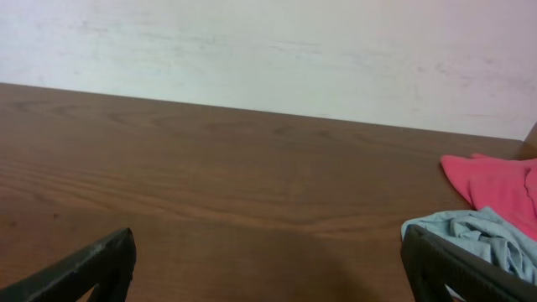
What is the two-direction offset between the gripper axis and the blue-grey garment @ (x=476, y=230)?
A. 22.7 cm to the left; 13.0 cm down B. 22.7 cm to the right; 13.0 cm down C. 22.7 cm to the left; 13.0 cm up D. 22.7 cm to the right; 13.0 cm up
B
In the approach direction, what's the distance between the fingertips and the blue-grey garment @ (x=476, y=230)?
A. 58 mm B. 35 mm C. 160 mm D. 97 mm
C
